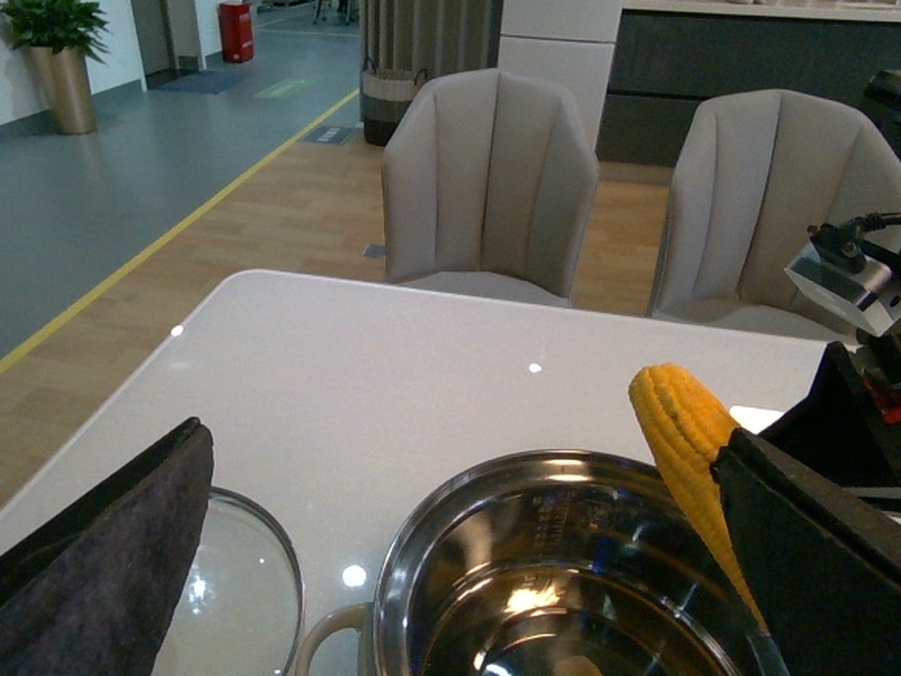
(1) The silver-grey module near x=846, y=277 within 0.094 metres of the fingers' ends? Reply YES or NO.
Solution: NO
